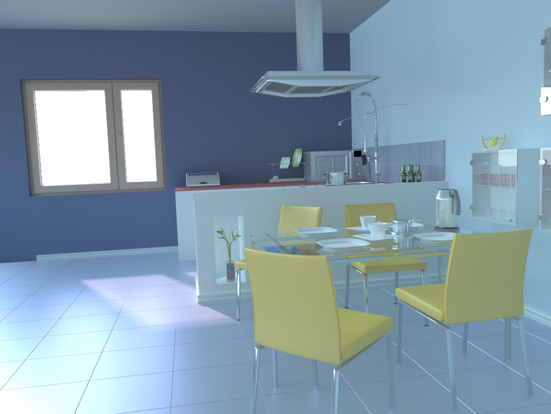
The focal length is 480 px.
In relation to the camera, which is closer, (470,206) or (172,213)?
(470,206)

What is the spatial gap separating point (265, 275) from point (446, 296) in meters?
0.76

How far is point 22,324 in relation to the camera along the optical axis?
3.11 m

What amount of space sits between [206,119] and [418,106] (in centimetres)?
246

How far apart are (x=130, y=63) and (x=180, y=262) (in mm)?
2294

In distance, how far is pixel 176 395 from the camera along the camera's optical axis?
208 cm

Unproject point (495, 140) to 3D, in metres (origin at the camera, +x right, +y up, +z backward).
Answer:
(1.39, 0.42, -3.01)

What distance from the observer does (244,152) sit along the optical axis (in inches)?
221

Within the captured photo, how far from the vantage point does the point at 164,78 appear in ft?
17.7

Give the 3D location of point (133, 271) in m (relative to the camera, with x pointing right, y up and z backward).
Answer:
(-1.36, -0.62, -4.57)

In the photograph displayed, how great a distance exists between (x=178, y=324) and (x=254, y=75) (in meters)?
3.44

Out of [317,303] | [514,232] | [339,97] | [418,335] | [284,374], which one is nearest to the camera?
[317,303]

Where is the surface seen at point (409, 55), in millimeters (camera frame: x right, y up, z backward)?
(1200, 1349, -4266)

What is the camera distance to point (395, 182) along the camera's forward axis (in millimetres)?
4650

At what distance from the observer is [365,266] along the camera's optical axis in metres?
2.76

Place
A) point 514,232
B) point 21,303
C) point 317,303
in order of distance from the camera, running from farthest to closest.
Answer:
point 21,303 → point 514,232 → point 317,303

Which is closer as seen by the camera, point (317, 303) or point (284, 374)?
point (317, 303)

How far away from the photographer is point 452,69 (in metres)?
3.60

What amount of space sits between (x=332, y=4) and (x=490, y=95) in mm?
2108

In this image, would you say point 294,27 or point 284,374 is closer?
point 284,374

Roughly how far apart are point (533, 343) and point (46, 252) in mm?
4813

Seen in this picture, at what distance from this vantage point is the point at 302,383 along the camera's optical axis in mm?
2152

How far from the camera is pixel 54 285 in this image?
4125 millimetres
